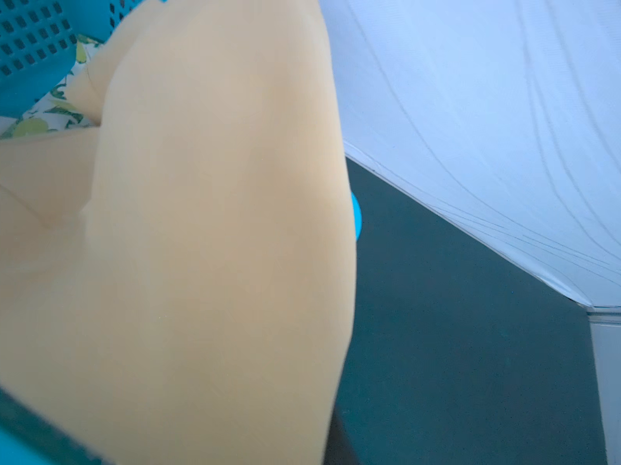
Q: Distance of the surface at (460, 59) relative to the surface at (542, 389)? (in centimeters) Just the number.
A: 53.6
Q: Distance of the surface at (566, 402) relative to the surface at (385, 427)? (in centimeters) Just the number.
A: 40.9
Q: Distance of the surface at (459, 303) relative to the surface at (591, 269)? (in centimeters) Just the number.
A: 28.5
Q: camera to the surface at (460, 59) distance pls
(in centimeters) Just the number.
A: 23.8
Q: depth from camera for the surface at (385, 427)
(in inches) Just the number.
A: 13.0
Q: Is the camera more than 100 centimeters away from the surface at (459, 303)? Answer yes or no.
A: no
